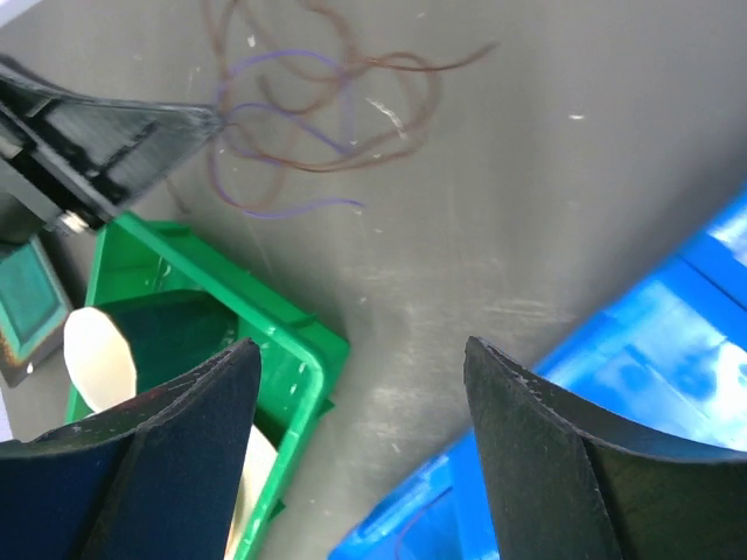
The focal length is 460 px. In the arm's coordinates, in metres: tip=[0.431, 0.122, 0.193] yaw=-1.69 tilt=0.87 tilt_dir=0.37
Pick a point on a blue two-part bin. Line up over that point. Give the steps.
Blue two-part bin: at (660, 358)
Where the gripper would land: (491, 285)
Offset right in the image ≈ 0.099 m
Offset up in the image ≈ -0.035 m
Image right, in the arm's axes = (cos(yaw), sin(yaw)) = (cos(-1.69), sin(-1.69)) = (-0.119, -0.993)
Image up, in the arm's axes = (-sin(yaw), cos(yaw)) = (0.993, -0.119)
Move = offset right * image right + offset up * image up = 0.099 * (-0.119, -0.993) + (-0.035) * (0.993, -0.119) = (-0.047, -0.094) m
Goal = tip + move = (0.431, 0.122) + (-0.047, -0.094) = (0.384, 0.028) m
Distance to move = sqrt((-0.047)^2 + (-0.094)^2) = 0.105 m
Lined up before the move (within 0.02 m)? 0.105 >= 0.02, so no
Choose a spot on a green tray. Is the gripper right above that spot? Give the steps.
Green tray: at (144, 257)
Where the gripper would land: (491, 285)
Offset right in the image ≈ -0.317 m
Offset up in the image ≈ 0.006 m
Image right, in the arm's axes = (cos(yaw), sin(yaw)) = (cos(-1.69), sin(-1.69)) = (-0.119, -0.993)
Image up, in the arm's axes = (-sin(yaw), cos(yaw)) = (0.993, -0.119)
Move = offset right * image right + offset up * image up = -0.317 * (-0.119, -0.993) + 0.006 * (0.993, -0.119) = (0.044, 0.314) m
Goal = tip + move = (0.431, 0.122) + (0.044, 0.314) = (0.475, 0.436) m
Distance to move = sqrt(0.044^2 + 0.314^2) = 0.317 m
Lined up (within 0.02 m)? 0.317 >= 0.02, so no
